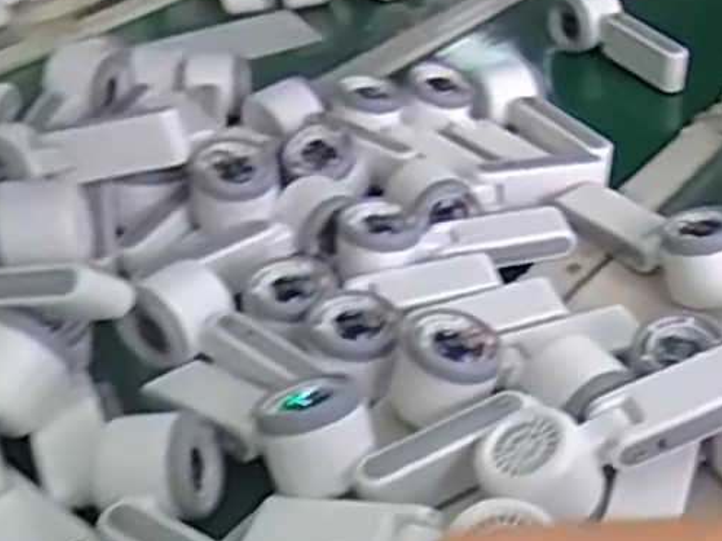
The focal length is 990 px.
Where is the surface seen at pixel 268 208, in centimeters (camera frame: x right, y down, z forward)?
(-6.4, -4.4, 72.6)

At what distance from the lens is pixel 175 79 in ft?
2.984

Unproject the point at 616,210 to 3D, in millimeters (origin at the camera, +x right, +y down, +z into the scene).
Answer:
(185, -44, 701)

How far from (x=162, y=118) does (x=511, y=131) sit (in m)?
0.278

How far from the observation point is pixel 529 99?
0.809 m

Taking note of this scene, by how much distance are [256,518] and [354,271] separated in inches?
8.23

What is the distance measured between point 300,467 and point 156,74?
19.43 inches

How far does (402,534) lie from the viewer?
0.483 meters

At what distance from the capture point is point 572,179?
716 mm

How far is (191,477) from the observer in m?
0.551

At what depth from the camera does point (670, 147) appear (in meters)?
0.847

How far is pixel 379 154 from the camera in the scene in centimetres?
78.4

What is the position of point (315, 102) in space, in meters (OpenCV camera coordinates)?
(-0.036, -0.140, 0.845)

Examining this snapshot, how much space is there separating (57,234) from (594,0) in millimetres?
564

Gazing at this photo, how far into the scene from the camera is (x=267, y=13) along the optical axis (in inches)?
41.43

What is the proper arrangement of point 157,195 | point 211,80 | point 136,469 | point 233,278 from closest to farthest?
point 136,469 < point 233,278 < point 157,195 < point 211,80

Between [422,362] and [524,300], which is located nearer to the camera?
[422,362]

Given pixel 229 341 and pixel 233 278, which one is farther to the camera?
pixel 233 278

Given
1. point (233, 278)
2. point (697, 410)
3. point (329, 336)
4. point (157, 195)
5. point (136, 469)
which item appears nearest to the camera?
point (697, 410)

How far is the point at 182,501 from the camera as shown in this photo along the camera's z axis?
1.750ft

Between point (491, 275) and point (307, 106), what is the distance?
0.262m

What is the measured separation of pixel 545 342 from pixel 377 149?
0.259 metres

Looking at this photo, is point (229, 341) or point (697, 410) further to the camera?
point (229, 341)
